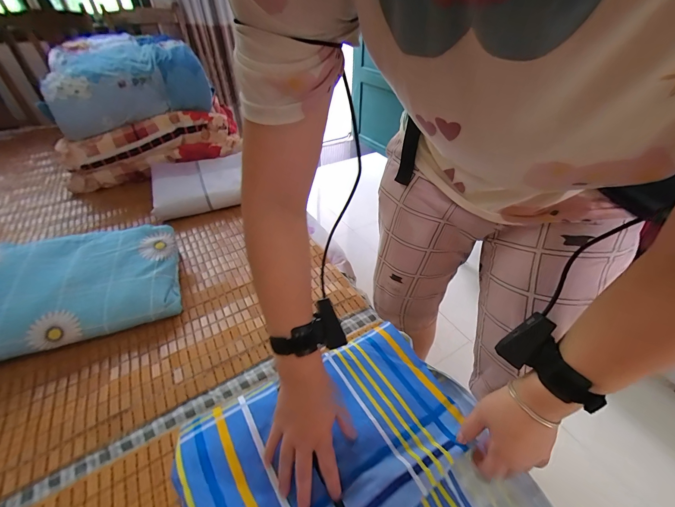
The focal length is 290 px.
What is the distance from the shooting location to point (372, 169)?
1875mm

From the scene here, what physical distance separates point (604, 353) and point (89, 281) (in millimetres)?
779

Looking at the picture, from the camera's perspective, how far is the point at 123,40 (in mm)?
1083

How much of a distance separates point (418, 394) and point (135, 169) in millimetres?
1065

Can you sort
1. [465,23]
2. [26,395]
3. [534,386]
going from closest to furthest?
[465,23]
[534,386]
[26,395]

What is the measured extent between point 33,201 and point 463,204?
120.7 cm

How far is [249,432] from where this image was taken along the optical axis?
40.3 centimetres

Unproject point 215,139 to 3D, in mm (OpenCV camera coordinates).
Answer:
(-427, -400, 1017)

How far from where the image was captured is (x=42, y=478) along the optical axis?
0.40 metres

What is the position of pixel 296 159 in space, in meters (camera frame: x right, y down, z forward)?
(-0.042, -0.098, 0.301)

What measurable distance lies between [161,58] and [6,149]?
29.15 inches

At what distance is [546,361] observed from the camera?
330mm

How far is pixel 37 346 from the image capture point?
0.50 meters

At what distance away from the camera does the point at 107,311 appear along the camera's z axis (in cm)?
53.5

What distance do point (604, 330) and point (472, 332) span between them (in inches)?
32.35

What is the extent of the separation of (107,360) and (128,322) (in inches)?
2.79

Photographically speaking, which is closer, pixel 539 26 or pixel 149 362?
pixel 539 26

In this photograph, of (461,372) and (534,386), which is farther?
(461,372)

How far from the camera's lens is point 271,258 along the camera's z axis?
0.34m

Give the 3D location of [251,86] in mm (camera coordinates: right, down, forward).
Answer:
(-75, -145, 252)

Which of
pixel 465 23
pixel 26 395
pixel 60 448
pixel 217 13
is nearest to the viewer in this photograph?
pixel 465 23

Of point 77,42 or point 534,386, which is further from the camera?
point 77,42

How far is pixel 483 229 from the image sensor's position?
0.47 meters
